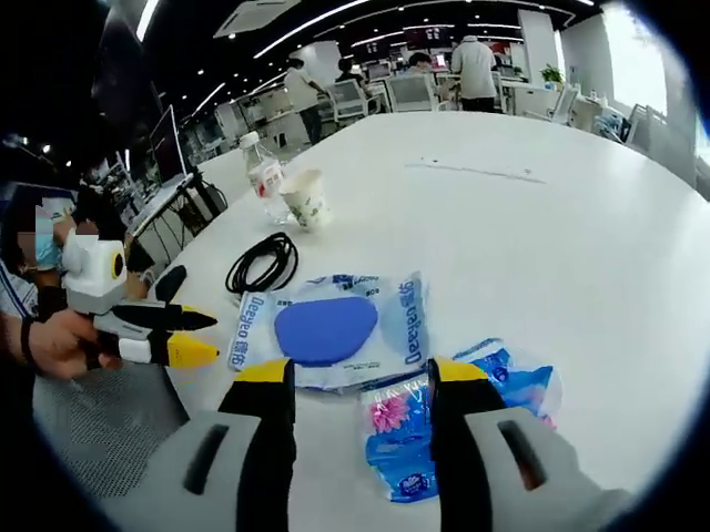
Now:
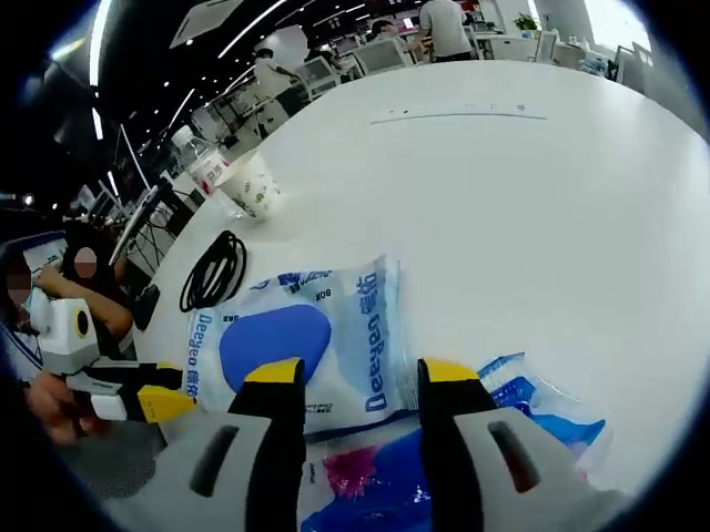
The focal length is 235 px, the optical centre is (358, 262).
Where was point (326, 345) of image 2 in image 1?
[374, 324]
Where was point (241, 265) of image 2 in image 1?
[293, 262]
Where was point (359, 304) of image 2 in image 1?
[400, 299]
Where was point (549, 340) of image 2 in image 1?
[519, 334]
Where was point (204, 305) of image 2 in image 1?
[254, 289]
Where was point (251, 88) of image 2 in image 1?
[277, 94]
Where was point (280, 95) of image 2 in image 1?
[307, 109]
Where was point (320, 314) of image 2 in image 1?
[369, 304]
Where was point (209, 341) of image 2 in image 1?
[261, 319]
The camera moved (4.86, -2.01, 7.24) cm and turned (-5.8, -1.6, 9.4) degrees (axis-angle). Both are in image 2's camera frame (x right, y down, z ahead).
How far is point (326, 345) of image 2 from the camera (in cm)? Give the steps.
Match in image 1: (374, 324)
Lens distortion: small
Corrected for the turn = (374, 324) rotated by (5.8, 1.6, -9.4) degrees = (388, 295)
Disparity in x = 388 - 326 = 62 px
Pixels from centre = 388 - 358 = 30 px
Depth = (focal length * move right - pixels from centre * move ahead) / disparity = (235 * 4.86 - 30 * 7.24) / 62 = (1142.1 - 217.2) / 62 = 924.9 / 62 = 14.9 cm
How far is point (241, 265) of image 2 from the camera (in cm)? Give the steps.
Match in image 1: (293, 262)
Lens distortion: too large to triangulate
Depth by eye: about 24.5 cm
